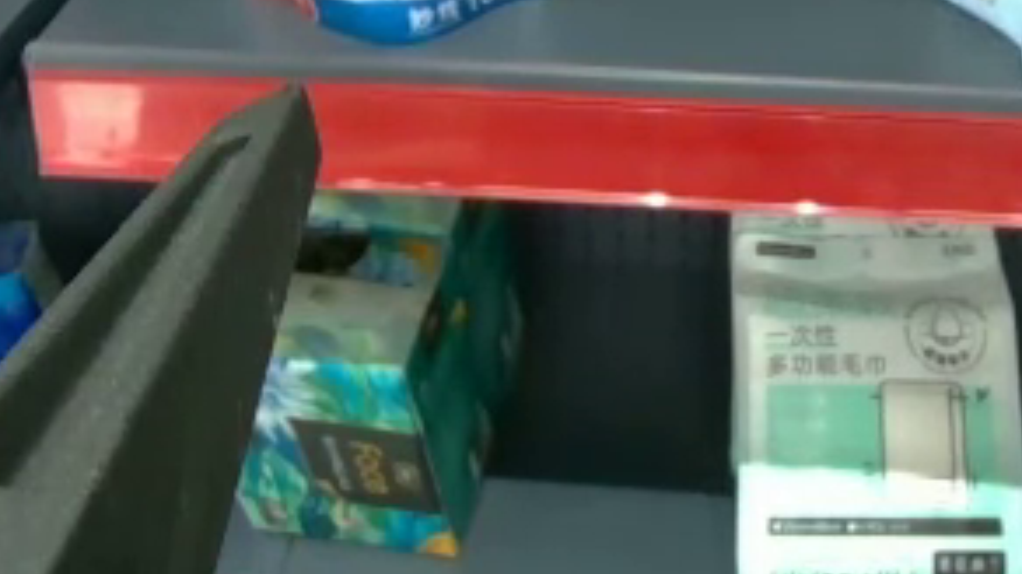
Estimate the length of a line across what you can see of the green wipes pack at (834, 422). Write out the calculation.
Physical size ≈ 16.0 cm
Edge pixels: (735, 425), (1018, 418)
Size in pixels = √((1018 − 735)² + (425 − 418)²) = 283 px
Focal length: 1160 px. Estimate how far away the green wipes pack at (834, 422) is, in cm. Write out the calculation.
Distance from the camera = focal length × physical size / size in pixels = 1160 × 16.0 / 283 = 65.6 cm
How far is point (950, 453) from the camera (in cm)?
65.2
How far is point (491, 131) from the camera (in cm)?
39.3
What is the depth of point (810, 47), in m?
0.405
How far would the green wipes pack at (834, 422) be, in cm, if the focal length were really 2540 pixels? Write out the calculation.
Distance from the camera = focal length × physical size / size in pixels = 2540 × 16.0 / 283 = 143.6 cm
